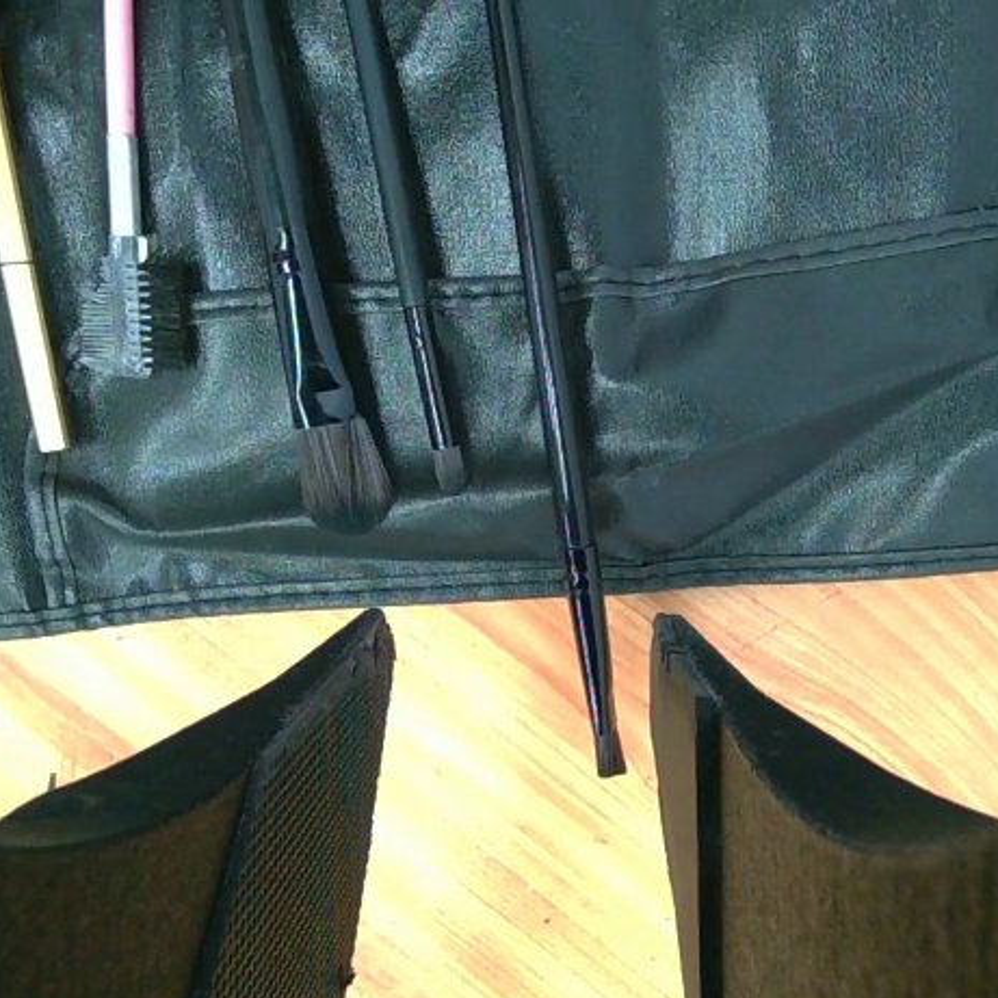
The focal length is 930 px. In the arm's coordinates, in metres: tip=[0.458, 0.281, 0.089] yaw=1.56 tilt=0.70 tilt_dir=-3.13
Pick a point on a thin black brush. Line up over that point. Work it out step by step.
Thin black brush: at (388, 130)
Spot straight below the gripper: (538, 557)
Error right in the picture ≈ -0.031 m
Error up in the picture ≈ 0.090 m
Picture right, in the arm's axes = (cos(yaw), sin(yaw)) = (cos(1.56), sin(1.56)) = (0.011, 1.000)
Picture up, in the arm's axes = (-sin(yaw), cos(yaw)) = (-1.000, 0.011)
Move = error right * picture right + error up * picture up = -0.031 * (0.011, 1.000) + 0.090 * (-1.000, 0.011) = (-0.090, -0.030) m
New position = tip + move = (0.458, 0.281) + (-0.090, -0.030) = (0.368, 0.251) m
Length of the move = sqrt((-0.090)^2 + (-0.030)^2) = 0.095 m
Already lined up (within 0.02 m)? 0.095 >= 0.02, so no
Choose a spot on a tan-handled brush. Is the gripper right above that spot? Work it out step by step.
Tan-handled brush: at (37, 373)
Spot straight below the gripper: (538, 557)
Error right in the picture ≈ -0.109 m
Error up in the picture ≈ 0.040 m
Picture right, in the arm's axes = (cos(yaw), sin(yaw)) = (cos(1.56), sin(1.56)) = (0.011, 1.000)
Picture up, in the arm's axes = (-sin(yaw), cos(yaw)) = (-1.000, 0.011)
Move = error right * picture right + error up * picture up = -0.109 * (0.011, 1.000) + 0.040 * (-1.000, 0.011) = (-0.041, -0.109) m
New position = tip + move = (0.458, 0.281) + (-0.041, -0.109) = (0.417, 0.172) m
Length of the move = sqrt((-0.041)^2 + (-0.109)^2) = 0.116 m
Lined up (within 0.02 m)? 0.116 >= 0.02, so no
